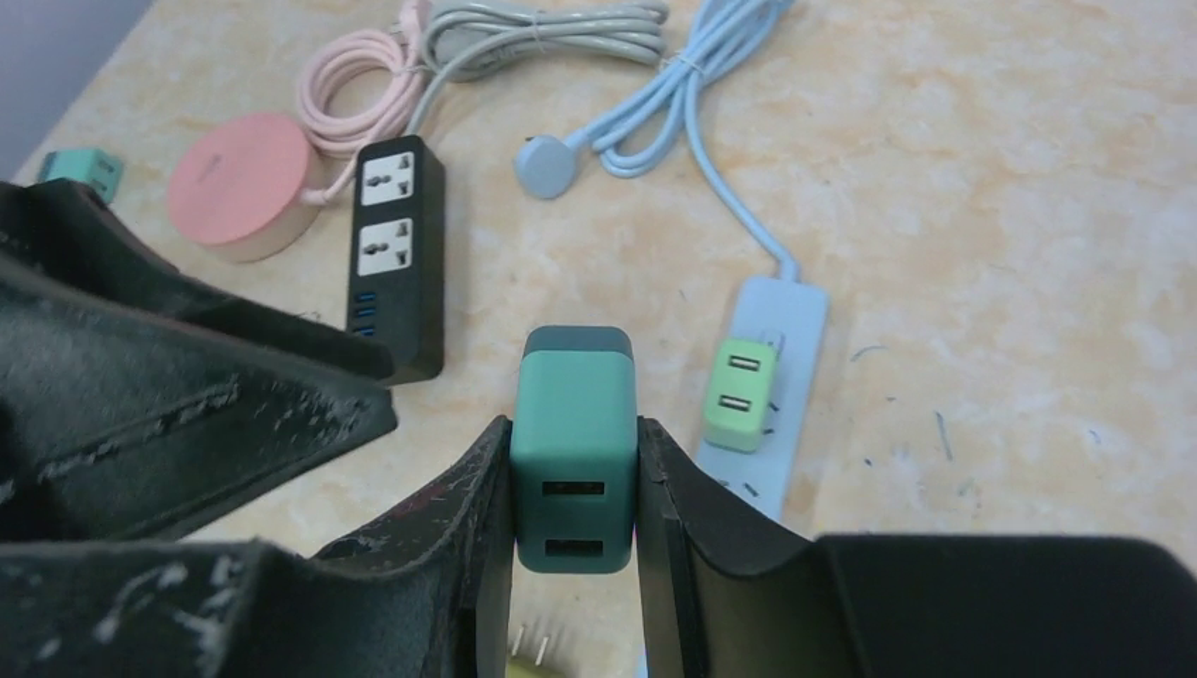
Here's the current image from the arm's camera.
Prompt: Which direction, right or left, would you tug the light blue power strip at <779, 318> to get it nearer the middle of the image? Format: JSON
Response: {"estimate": "left"}

Prompt: Does nudging the light blue power strip on its left side, as the camera sees it, move it farther or closer, relative to the teal two-port plug at <575, 396>? Format: JSON
Response: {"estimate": "farther"}

Prompt: Would the light blue power strip need a longer hook than the teal two-port plug at <575, 396> to pull it in to the camera? Format: JSON
Response: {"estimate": "yes"}

Prompt: If a grayscale depth render shows close things white and distant things black, which would be blacker, the light green plug at <737, 389> or the teal two-port plug at <575, 396>? Format: JSON
Response: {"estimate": "the light green plug"}

